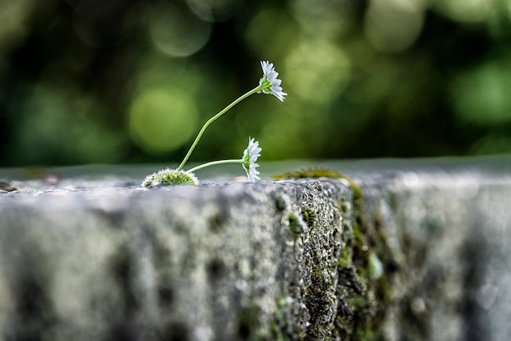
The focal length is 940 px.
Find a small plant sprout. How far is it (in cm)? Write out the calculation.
Pixel: (248, 152)
Opposite edges: (142, 185), (281, 82)
Size in the image = √((281 − 142)² + (185 − 82)²) = 173 px
Actual size ≈ 7.9 cm
Depth = focal length × actual size ÷ size in the image = 940 × 7.9 ÷ 173 = 42.9 cm
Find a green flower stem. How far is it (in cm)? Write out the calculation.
Pixel: (211, 121)
Opposite edges: (176, 170), (259, 85)
Size in the image = √((259 − 176)² + (170 − 85)²) = 119 px
Actual size ≈ 5.7 cm
Depth = focal length × actual size ÷ size in the image = 940 × 5.7 ÷ 119 = 45.0 cm
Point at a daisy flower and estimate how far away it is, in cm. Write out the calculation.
Pixel: (251, 160)
Opposite edges: (251, 139), (251, 182)
Size in the image = 182 − 139 = 43 px
Actual size ≈ 2.0 cm
Depth = focal length × actual size ÷ size in the image = 940 × 2.0 ÷ 43 = 43.7 cm
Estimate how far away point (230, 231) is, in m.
0.36
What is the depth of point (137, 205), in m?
0.33
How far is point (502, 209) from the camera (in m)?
0.65
